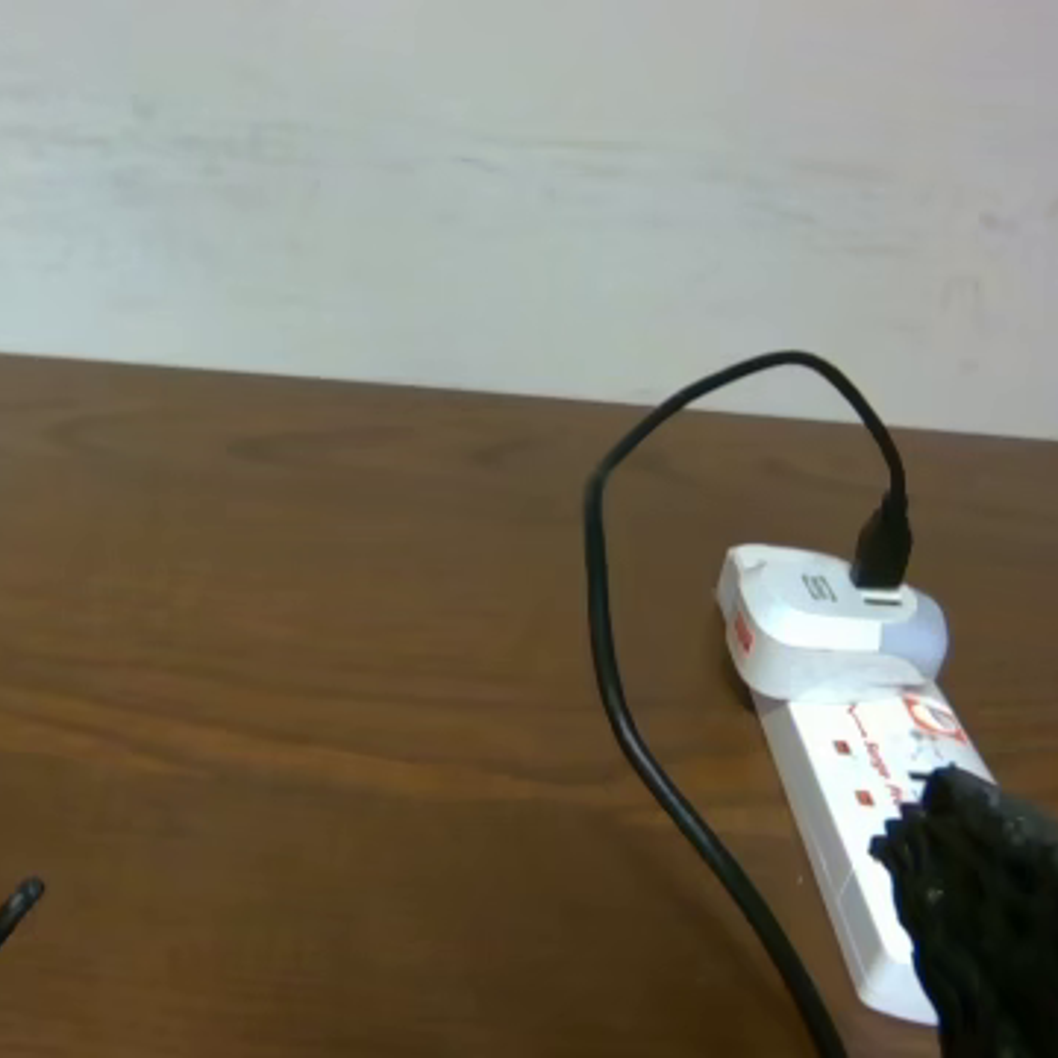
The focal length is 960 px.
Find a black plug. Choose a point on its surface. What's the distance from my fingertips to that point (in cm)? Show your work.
Where the fingertips would meet: at (403, 875), depth ≈ 9.5 cm
Black plug: at (880, 559), depth ≈ 33.5 cm
Forward = object depth - fingertip depth = 33.5 - 9.5 = 24.0 cm
Right of the fingertips ≈ 16.8 cm
Down from the fingertips ≈ -2.3 cm
Total distance = √(forward² + right² + down²) = √(24.0² + 16.8² + (-2.3)²) = 29.4 cm
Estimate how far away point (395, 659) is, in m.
0.380
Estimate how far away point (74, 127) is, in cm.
54.7
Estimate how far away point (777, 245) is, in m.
0.556
